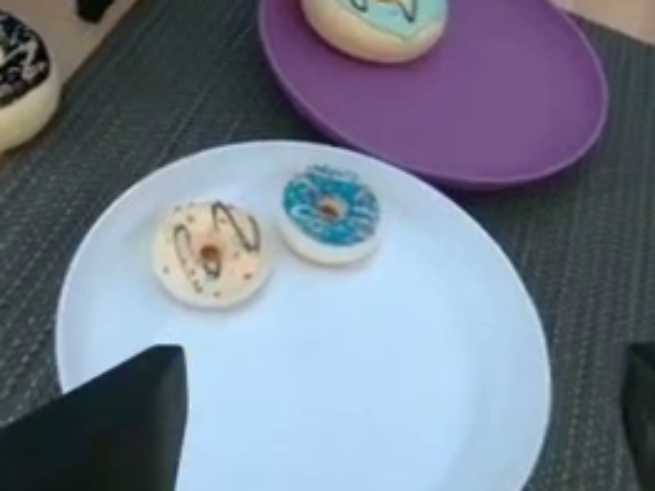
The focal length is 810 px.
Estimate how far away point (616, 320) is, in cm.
38.8
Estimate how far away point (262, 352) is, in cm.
32.9
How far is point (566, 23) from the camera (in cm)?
48.8
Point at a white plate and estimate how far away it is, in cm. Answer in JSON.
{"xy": [372, 375], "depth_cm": 33.4}
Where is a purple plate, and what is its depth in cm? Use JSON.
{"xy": [484, 115], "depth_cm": 44.5}
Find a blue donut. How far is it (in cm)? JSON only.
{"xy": [322, 188], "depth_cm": 36.6}
